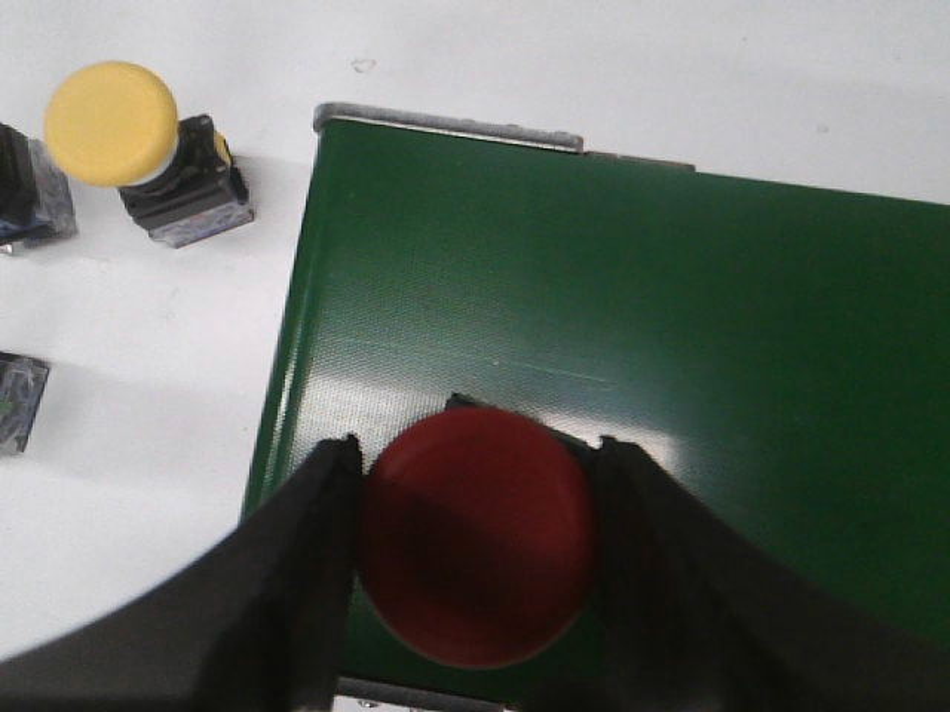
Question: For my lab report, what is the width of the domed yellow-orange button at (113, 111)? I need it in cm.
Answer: Looks like 3.8 centimeters.

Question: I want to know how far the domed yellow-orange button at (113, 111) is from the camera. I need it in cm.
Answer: 21.1 centimeters from the camera.

